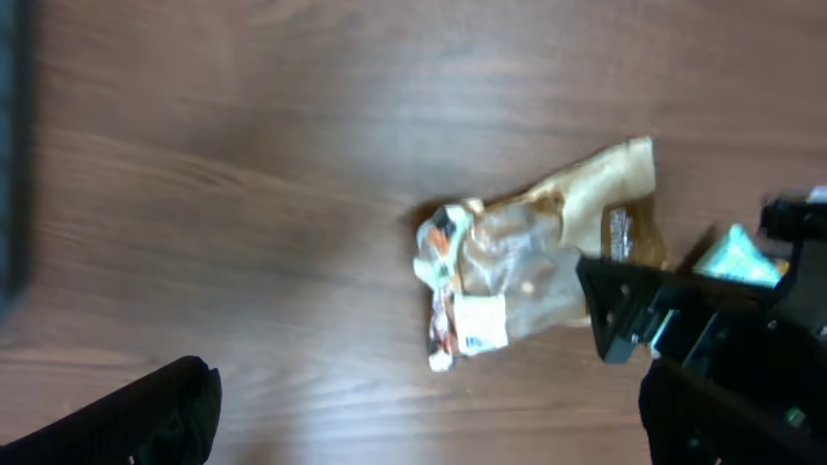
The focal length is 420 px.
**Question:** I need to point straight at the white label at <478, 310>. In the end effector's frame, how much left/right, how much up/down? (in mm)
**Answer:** 49 mm right; 124 mm down

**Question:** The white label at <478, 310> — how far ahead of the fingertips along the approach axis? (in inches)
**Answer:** 7.7 in

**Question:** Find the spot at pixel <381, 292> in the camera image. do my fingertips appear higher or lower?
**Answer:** lower

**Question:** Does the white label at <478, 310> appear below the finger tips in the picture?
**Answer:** no

